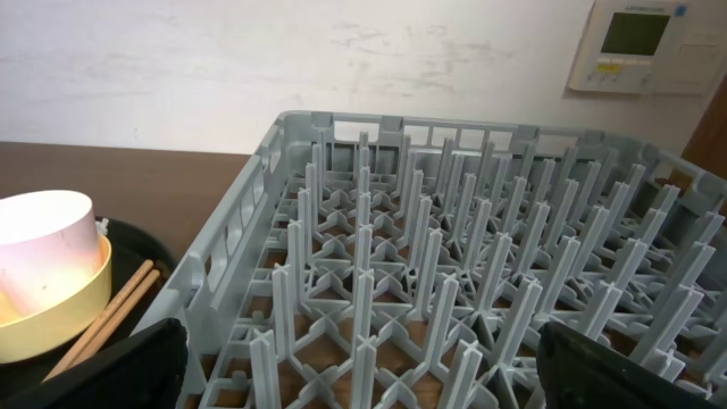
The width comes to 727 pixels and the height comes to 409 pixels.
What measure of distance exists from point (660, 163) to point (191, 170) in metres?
0.666

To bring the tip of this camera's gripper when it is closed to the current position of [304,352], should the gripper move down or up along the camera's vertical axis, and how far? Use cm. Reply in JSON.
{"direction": "down", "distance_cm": 7.8}

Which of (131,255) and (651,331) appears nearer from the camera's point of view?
(651,331)

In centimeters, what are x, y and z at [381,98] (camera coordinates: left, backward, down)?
(-3.4, -59.9, -17.0)

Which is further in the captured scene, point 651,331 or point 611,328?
point 611,328

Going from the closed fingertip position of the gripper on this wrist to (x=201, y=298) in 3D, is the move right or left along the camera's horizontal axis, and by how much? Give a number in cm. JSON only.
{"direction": "left", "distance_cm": 9.6}

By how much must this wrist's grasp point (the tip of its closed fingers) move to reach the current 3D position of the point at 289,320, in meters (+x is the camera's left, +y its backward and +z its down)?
(0.051, -0.168, 0.049)

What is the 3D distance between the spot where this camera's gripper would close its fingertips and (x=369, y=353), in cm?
13.0

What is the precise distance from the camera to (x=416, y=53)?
0.567 meters

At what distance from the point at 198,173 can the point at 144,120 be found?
0.496 feet

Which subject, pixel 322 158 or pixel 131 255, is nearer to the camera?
pixel 131 255

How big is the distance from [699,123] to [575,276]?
51.4 centimetres

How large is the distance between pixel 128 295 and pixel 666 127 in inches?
32.92

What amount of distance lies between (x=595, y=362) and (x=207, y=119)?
2.081 feet

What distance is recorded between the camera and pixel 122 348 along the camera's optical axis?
73mm

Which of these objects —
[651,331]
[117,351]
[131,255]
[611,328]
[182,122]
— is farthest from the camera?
[182,122]

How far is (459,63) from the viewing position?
576 millimetres

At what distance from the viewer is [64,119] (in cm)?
59.9

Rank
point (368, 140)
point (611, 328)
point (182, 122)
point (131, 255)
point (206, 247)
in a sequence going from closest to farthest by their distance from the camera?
1. point (206, 247)
2. point (611, 328)
3. point (131, 255)
4. point (368, 140)
5. point (182, 122)

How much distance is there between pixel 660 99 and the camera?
0.617m

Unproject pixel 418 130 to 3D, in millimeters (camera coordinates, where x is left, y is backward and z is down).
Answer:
(-87, -550, -109)

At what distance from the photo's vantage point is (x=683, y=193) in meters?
0.461

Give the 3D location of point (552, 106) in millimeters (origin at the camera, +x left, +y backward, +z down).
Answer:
(-324, -616, -163)

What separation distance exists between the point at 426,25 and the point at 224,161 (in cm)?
37.9

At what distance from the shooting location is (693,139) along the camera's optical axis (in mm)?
653

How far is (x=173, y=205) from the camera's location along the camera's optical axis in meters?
0.470

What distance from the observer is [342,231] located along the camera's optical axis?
421mm
